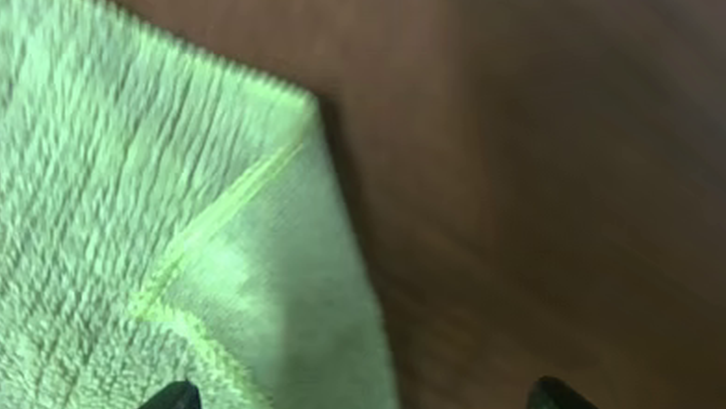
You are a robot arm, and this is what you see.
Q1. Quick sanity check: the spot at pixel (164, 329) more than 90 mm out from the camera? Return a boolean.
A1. true

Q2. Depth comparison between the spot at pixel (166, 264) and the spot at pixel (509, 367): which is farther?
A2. spot at pixel (509, 367)

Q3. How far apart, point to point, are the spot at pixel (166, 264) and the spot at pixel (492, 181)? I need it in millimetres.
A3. 93

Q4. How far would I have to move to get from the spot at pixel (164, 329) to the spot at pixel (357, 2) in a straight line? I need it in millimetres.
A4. 101

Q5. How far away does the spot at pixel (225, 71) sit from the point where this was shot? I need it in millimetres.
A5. 155

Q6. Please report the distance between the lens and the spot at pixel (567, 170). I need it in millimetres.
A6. 184

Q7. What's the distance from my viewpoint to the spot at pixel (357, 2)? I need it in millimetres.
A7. 168

